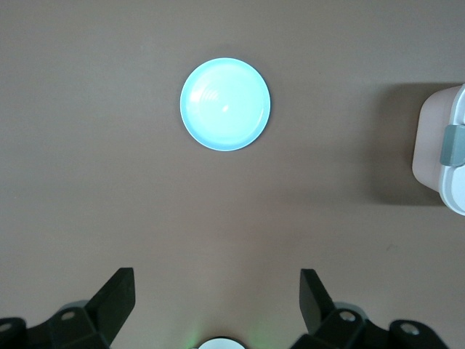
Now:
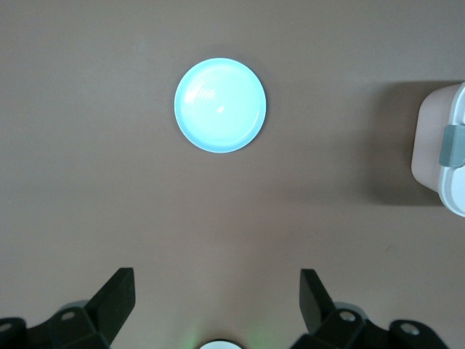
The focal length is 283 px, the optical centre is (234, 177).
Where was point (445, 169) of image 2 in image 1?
[446, 168]
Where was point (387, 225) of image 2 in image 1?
[388, 224]
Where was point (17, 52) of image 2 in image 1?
[26, 50]
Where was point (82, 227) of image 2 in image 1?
[86, 223]
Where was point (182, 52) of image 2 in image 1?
[189, 52]
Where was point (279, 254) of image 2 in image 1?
[281, 252]
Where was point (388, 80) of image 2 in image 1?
[390, 81]
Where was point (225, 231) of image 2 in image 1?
[228, 229]
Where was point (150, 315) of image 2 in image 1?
[152, 312]
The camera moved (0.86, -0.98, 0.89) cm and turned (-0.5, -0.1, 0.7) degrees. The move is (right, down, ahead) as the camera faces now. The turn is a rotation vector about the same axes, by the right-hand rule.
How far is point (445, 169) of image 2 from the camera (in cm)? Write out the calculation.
Match in image 1: (446, 168)
Lens distortion: small
With the camera's turn undone = (446, 168) rotated by (0.5, 0.1, -0.7) degrees = (447, 163)
Shift in y = 163 − 169 = -6 px, too small to triangulate
Estimated depth ≈ 44.1 cm
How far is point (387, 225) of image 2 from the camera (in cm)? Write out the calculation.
Match in image 1: (388, 224)
Lens distortion: small
With the camera's turn undone = (388, 224) rotated by (0.5, 0.1, -0.7) degrees = (389, 220)
Shift in y = 220 − 225 = -5 px, too small to triangulate
Estimated depth ≈ 62.2 cm
